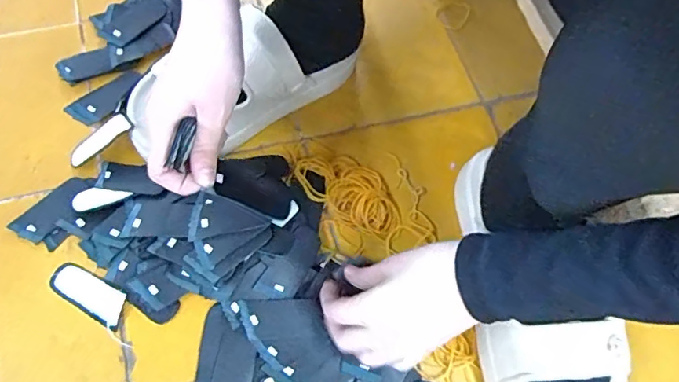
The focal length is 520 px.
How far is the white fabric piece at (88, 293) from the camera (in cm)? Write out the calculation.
Endpoints: (54, 271), (121, 314)
Physical span ~ 7.0 cm
Apparent span = sqrt((121 - 54)**2 + (314 - 271)**2) = 80 px
Depth = focal length * physical span / apparent span = 520 * 7.0 / 80 = 45.5 cm
